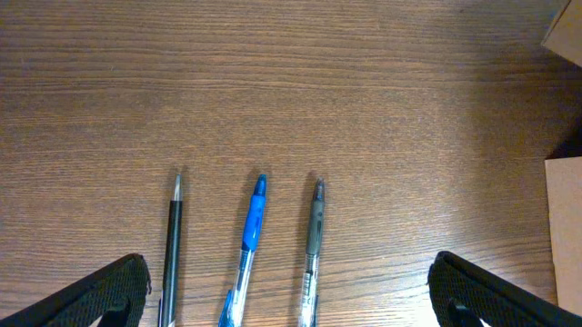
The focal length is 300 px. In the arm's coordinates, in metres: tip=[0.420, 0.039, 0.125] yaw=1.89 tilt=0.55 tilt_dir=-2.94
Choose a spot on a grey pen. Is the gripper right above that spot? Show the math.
Grey pen: at (310, 298)
Going straight down, the gripper lands at: (278, 222)
Gap right in the image ≈ 0.024 m
Gap up in the image ≈ -0.057 m
Image right, in the arm's axes = (cos(yaw), sin(yaw)) = (cos(1.89), sin(1.89)) = (-0.314, 0.949)
Image up, in the arm's axes = (-sin(yaw), cos(yaw)) = (-0.949, -0.314)
Move = gap right × image right + gap up × image up = 0.024 × (-0.314, 0.949) + (-0.057) × (-0.949, -0.314) = (0.047, 0.041) m
Target = tip + move = (0.420, 0.039) + (0.047, 0.041) = (0.467, 0.080) m
Distance to move = √(0.047² + 0.041²) = 0.062 m
Lined up (within 0.02 m)? 0.062 ≥ 0.02, so no
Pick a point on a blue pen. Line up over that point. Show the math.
Blue pen: at (231, 313)
Going straight down, the gripper lands at: (278, 222)
Gap right in the image ≈ -0.035 m
Gap up in the image ≈ -0.066 m
Image right, in the arm's axes = (cos(yaw), sin(yaw)) = (cos(1.89), sin(1.89)) = (-0.314, 0.949)
Image up, in the arm's axes = (-sin(yaw), cos(yaw)) = (-0.949, -0.314)
Move = gap right × image right + gap up × image up = -0.035 × (-0.314, 0.949) + (-0.066) × (-0.949, -0.314) = (0.074, -0.012) m
Target = tip + move = (0.420, 0.039) + (0.074, -0.012) = (0.494, 0.027) m
Distance to move = √(0.074² + (-0.012)²) = 0.075 m
Lined up before moving (within 0.02 m)? 0.075 ≥ 0.02, so no
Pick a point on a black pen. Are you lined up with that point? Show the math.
Black pen: at (166, 313)
Going straight down, the gripper lands at: (278, 222)
Gap right in the image ≈ -0.080 m
Gap up in the image ≈ -0.065 m
Image right, in the arm's axes = (cos(yaw), sin(yaw)) = (cos(1.89), sin(1.89)) = (-0.314, 0.949)
Image up, in the arm's axes = (-sin(yaw), cos(yaw)) = (-0.949, -0.314)
Move = gap right × image right + gap up × image up = -0.080 × (-0.314, 0.949) + (-0.065) × (-0.949, -0.314) = (0.087, -0.056) m
Target = tip + move = (0.420, 0.039) + (0.087, -0.056) = (0.507, -0.017) m
Distance to move = √(0.087² + (-0.056)²) = 0.103 m
Lined up (within 0.02 m)? 0.103 ≥ 0.02, so no
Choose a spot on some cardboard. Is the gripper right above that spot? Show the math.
Cardboard: at (566, 26)
Going straight down, the gripper lands at: (278, 222)
Gap right in the image ≈ 0.212 m
Gap up in the image ≈ 0.148 m
Image right, in the arm's axes = (cos(yaw), sin(yaw)) = (cos(1.89), sin(1.89)) = (-0.314, 0.949)
Image up, in the arm's axes = (-sin(yaw), cos(yaw)) = (-0.949, -0.314)
Move = gap right × image right + gap up × image up = 0.212 × (-0.314, 0.949) + 0.148 × (-0.949, -0.314) = (-0.207, 0.155) m
Target = tip + move = (0.420, 0.039) + (-0.207, 0.155) = (0.213, 0.194) m
Distance to move = √((-0.207)² + 0.155²) = 0.259 m
Lined up (within 0.02 m)? 0.259 ≥ 0.02, so no
